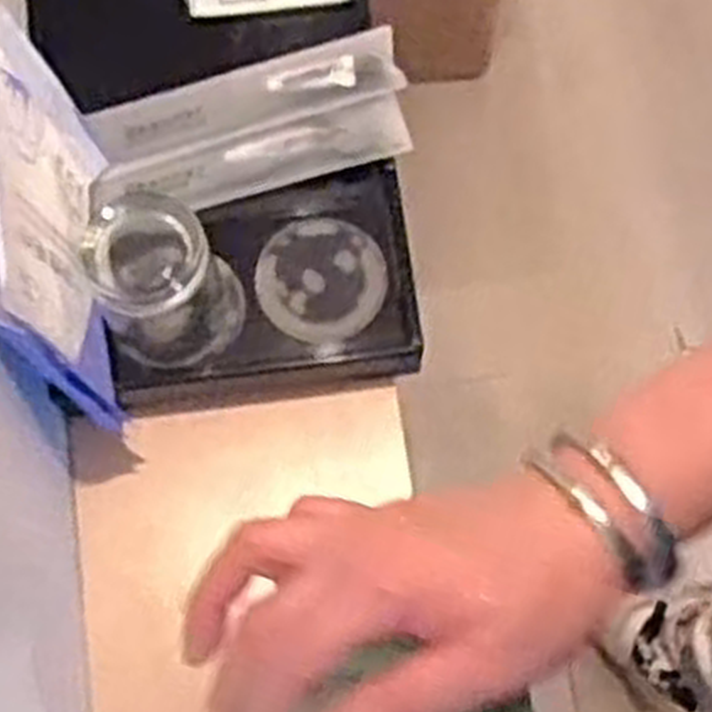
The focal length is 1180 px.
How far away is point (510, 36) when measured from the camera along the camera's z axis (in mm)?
1478

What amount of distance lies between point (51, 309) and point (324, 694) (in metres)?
0.313

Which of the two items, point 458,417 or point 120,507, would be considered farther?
point 458,417

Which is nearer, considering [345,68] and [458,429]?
[345,68]

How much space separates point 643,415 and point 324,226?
2.205 feet

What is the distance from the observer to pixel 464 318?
1.340 m

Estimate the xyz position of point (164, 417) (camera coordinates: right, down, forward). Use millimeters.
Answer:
(-110, 36, 679)

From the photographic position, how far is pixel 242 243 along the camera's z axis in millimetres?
704

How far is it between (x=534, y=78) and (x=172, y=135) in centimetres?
87.1

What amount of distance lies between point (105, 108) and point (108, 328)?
0.539 feet

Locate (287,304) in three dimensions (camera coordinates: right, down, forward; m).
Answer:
(-0.039, -0.029, 0.678)

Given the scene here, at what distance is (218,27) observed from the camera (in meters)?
0.756

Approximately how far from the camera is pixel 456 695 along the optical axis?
332mm

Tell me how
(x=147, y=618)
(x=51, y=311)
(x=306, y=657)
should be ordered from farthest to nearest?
(x=147, y=618)
(x=51, y=311)
(x=306, y=657)

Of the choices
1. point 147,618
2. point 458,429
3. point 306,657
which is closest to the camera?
point 306,657

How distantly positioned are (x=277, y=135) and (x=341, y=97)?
0.045m

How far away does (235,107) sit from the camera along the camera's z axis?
726mm

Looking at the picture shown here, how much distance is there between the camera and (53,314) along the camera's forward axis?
587mm

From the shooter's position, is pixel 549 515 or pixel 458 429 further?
pixel 458 429

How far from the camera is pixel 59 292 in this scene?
60.2cm

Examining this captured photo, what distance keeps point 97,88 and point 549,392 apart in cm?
73.4

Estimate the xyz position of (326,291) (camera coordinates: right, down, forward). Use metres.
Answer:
(-0.017, -0.036, 0.682)

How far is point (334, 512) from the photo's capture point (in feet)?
1.307
